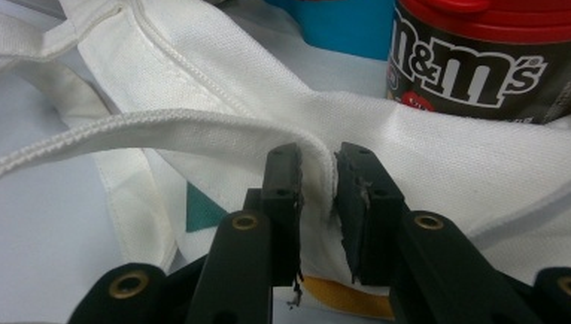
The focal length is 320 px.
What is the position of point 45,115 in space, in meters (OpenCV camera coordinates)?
(-0.148, -0.029, 0.197)

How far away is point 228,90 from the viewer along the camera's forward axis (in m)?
0.10

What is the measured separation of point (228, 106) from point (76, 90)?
0.14m

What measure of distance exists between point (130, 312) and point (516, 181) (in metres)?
0.10

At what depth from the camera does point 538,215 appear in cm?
8.4

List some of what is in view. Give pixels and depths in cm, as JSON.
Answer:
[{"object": "red-lidded candy jar", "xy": [491, 47], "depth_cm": 8.1}]

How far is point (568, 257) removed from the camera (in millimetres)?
84

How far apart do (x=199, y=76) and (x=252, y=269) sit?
0.209 feet

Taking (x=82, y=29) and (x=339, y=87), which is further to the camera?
(x=339, y=87)

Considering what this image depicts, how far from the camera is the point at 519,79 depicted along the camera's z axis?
0.09 meters

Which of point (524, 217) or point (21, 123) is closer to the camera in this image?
point (524, 217)

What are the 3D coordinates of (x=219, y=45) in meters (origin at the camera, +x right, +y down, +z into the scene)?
(-0.019, -0.034, 0.095)

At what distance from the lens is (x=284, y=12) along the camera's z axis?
0.22m

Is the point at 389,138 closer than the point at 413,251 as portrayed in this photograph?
No

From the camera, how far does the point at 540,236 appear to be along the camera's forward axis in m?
0.09

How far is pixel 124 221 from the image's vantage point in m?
0.14

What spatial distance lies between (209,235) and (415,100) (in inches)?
3.15

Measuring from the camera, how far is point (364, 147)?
0.337 ft
